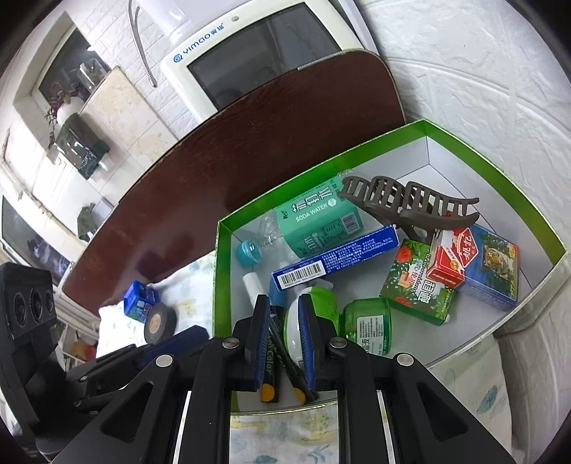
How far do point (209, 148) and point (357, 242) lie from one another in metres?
0.17

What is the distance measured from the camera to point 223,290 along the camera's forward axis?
0.20 metres

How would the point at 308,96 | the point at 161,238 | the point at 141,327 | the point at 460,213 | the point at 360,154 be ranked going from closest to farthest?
the point at 460,213, the point at 308,96, the point at 360,154, the point at 161,238, the point at 141,327

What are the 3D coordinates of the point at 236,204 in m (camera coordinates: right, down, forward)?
(-0.058, -0.048, 0.258)

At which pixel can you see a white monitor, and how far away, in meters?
(257,57), 0.176 meters

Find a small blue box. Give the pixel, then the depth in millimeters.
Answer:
(139, 299), 299 millimeters

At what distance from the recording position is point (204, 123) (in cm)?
18.4

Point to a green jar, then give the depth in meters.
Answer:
(367, 325), 0.131 meters

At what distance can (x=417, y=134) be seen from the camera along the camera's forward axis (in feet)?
0.63

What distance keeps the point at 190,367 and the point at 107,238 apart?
32.6 centimetres

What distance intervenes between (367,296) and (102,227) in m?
0.37

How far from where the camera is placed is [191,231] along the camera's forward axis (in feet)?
0.92

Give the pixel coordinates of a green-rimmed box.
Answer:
(321, 167)

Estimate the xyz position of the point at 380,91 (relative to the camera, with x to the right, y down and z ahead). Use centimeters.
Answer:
(9.9, -15.6, 16.9)

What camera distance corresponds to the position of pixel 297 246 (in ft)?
0.71

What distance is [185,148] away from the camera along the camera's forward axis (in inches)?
7.82

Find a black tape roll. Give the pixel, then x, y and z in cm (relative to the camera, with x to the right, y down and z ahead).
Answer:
(160,321), at (-19.2, 12.0, 28.8)

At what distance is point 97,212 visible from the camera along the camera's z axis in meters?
0.74

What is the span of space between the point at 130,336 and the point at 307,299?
43.1cm

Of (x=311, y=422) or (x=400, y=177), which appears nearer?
(x=311, y=422)

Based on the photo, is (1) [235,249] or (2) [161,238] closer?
(1) [235,249]

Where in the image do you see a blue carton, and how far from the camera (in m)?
(335, 260), 0.171 m

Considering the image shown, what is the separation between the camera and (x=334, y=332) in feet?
0.29
